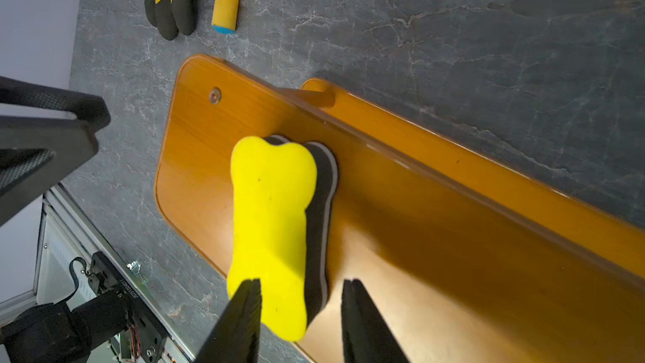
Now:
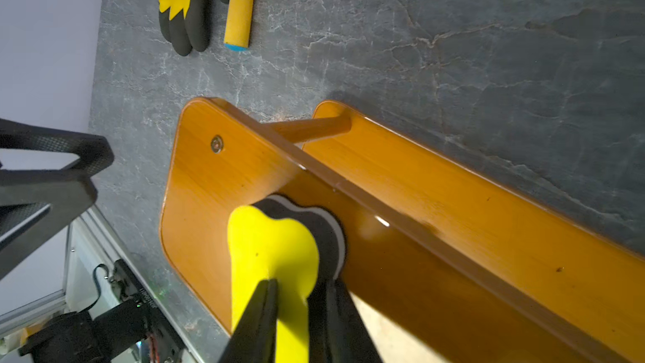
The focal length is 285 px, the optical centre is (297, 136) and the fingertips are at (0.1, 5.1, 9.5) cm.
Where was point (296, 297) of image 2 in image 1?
[295, 210]
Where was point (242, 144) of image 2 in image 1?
[239, 93]
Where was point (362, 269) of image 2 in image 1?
[354, 190]
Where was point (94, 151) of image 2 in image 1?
[91, 110]
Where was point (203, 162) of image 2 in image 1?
[200, 115]
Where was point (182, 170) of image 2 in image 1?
[179, 125]
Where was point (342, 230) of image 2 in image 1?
[334, 158]
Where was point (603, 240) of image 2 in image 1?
[553, 191]
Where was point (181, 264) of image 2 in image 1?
[177, 219]
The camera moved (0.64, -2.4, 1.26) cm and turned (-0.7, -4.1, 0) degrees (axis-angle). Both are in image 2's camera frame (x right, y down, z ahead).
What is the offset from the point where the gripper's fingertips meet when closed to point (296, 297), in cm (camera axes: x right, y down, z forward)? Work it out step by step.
Same point in image 1: (295, 210)
Lens distortion: small
Corrected for the turn = (295, 210) rotated by (0.7, 4.1, 0) degrees = (315, 206)
Shift in y = 206 − 297 = -91 px
Pixels from centre = 206 − 136 = 70 px
Depth = (focal length × move down − pixels from centre × move ahead) / shift = (285 × (-2.4) − 70 × 1.26) / (-91) = (-684 − 88.2) / (-91) = -772.2 / (-91) = 8.5 cm
Right of the camera ≈ 0.0 cm
Down from the camera ≈ 4.5 cm
Offset = (right, down, depth) − fingertips = (0.0, 4.5, 8.5) − (0.1, 5.1, 9.5) = (-0.1, -0.6, -1.0) cm
Between the fingers? yes
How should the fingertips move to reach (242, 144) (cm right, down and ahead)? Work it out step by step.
Same point in image 1: (239, 93)
Lens distortion: small
Corrected for the turn = (239, 93) rotated by (0.7, 4.1, 0) degrees = (260, 90)
Shift in y = 90 − 144 = -54 px
Pixels from centre = 90 − 136 = -46 px
Depth = (focal length × move down − pixels from centre × move ahead) / shift = (285 × (-2.4) − (-46) × 1.26) / (-54) = (-684 − (-57.96)) / (-54) = -626.04 / (-54) = 11.6 cm
Right of the camera = (x − centre x) × depth / focal length = (242 − 297) × 11.6 / 285 = -2.2 cm
Down from the camera = (y − centre y) × depth / focal length = (144 − 136) × 11.6 / 285 = 0.3 cm
Offset = (right, down, depth) − fingertips = (-2.2, 0.3, 11.6) − (0.1, 5.1, 9.5) = (-2.3, -4.8, 2.1) cm
Between the fingers? no
